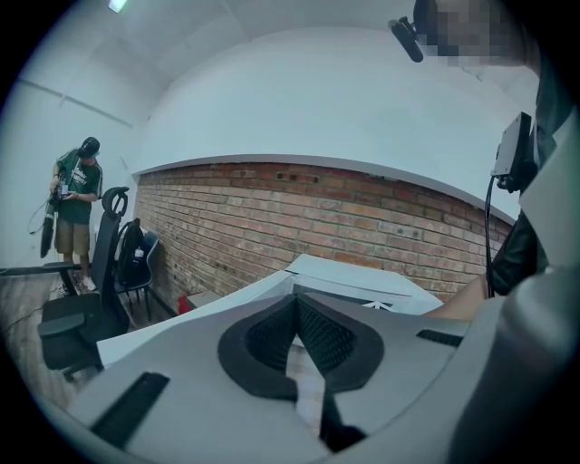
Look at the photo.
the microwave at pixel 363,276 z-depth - 41.0 cm.
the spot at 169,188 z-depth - 100.0 cm.
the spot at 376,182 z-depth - 58.7 cm.
